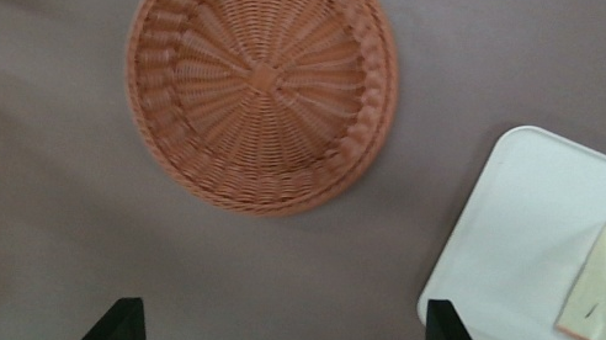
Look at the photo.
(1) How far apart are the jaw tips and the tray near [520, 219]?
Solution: 43.8cm
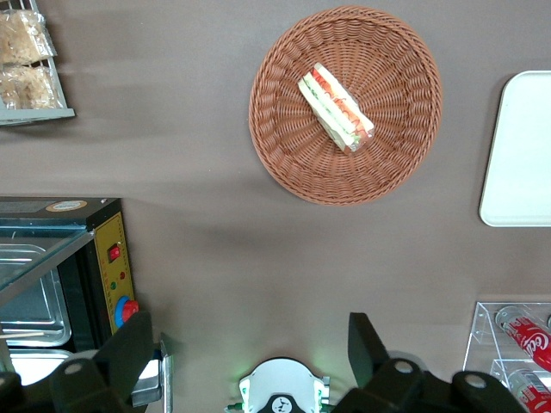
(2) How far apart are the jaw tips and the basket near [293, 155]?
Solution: 43.8cm
